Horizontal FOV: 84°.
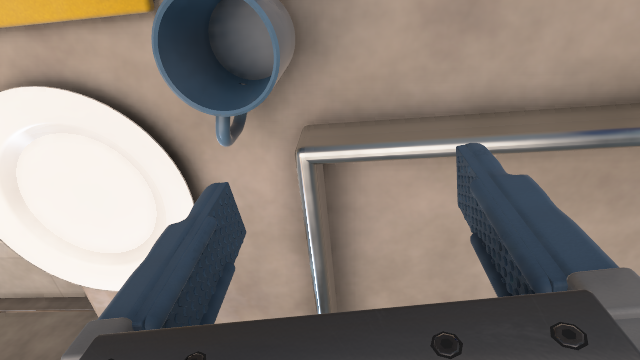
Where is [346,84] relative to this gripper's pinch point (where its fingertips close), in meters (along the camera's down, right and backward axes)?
(-0.093, 0.015, -0.174)

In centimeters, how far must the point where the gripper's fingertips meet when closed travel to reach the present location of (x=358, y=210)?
24.2

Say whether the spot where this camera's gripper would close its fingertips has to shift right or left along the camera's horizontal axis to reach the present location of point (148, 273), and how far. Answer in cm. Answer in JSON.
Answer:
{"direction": "left", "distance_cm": 6.0}

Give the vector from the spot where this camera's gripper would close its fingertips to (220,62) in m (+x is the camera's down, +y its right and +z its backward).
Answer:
(-0.111, -0.099, -0.167)

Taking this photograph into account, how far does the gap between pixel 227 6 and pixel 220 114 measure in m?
0.112

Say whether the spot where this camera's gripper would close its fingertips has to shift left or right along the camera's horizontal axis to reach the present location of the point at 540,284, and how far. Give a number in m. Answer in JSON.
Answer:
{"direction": "right", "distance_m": 0.038}

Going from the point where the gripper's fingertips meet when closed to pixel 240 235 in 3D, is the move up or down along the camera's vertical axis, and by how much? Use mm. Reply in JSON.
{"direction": "down", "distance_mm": 19}

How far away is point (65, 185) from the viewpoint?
0.397 m

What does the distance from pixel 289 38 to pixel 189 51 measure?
0.256 feet

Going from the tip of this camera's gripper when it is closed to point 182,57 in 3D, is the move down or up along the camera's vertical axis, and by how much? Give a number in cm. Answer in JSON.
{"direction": "up", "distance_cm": 9.6}

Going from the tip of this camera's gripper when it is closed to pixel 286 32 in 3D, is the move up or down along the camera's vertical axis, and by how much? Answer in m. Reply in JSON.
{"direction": "up", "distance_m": 0.114}

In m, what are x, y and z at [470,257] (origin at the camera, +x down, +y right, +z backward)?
(0.090, 0.174, -0.411)

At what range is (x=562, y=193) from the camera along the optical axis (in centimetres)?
36.4

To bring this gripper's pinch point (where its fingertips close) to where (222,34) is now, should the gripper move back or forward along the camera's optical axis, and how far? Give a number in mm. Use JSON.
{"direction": "forward", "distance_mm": 155}

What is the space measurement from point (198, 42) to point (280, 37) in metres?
0.094

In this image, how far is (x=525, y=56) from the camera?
30.5cm

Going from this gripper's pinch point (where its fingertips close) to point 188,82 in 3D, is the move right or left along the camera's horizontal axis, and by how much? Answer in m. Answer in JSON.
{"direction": "left", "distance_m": 0.106}

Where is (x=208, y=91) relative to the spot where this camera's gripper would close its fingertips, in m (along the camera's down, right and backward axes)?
(-0.073, -0.095, -0.118)

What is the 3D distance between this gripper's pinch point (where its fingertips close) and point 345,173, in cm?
21.9

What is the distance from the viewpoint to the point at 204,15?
0.288 m
